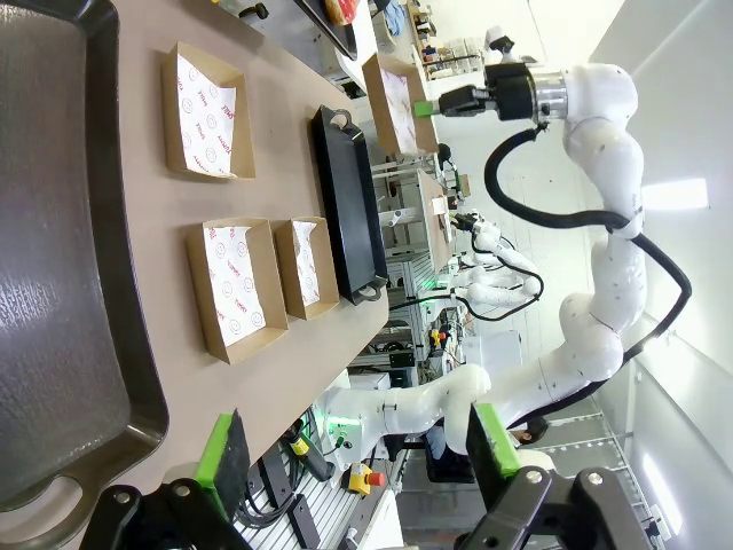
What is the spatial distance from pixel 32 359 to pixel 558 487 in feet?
0.981

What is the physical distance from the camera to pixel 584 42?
3177 millimetres

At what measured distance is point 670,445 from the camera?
2.449 metres

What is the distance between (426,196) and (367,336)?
1706mm

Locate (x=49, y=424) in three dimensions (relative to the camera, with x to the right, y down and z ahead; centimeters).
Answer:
(-21.7, 9.9, 21.3)

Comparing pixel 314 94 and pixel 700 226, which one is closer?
pixel 314 94

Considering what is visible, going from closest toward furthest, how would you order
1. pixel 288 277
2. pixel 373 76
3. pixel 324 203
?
pixel 373 76, pixel 288 277, pixel 324 203

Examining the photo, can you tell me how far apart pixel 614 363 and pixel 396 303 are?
194.5cm

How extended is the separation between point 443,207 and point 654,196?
1.728 m

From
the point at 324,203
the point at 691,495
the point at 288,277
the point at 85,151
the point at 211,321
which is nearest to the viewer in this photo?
the point at 85,151

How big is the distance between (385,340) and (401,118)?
2.191m

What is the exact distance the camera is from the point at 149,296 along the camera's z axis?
334 millimetres

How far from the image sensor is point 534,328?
4.070 meters

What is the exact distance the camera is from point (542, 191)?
4.126 metres

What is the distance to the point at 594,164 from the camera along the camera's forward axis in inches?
19.90

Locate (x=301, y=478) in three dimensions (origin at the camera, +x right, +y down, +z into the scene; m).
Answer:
(-0.137, 0.421, 0.809)

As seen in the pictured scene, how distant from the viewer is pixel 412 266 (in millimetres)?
2654

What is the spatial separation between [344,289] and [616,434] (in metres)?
4.180

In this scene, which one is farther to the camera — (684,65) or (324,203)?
(684,65)

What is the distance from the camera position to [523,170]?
4166mm

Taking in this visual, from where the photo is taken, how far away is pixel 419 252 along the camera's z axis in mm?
2864

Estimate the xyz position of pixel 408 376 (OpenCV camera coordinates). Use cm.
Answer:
(27.9, 63.3, 268.2)
